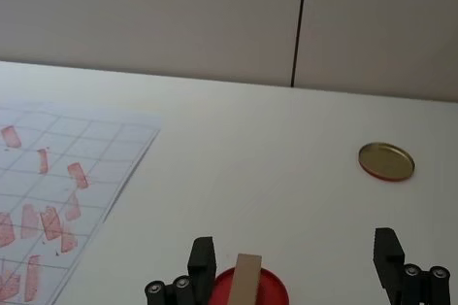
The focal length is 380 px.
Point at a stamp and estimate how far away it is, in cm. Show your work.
Position in the image: (245, 292)
Opposite edges: (230, 291), (256, 295)
Size in pixels = sqrt((256 - 230)**2 + (295 - 291)**2) = 26 px
Real size ~ 1.8 cm
Depth = focal length * real size / size in pixels = 380 * 1.8 / 26 = 26.3 cm
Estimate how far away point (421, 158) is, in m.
0.469
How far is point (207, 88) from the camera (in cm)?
53.4
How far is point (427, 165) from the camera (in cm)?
46.0
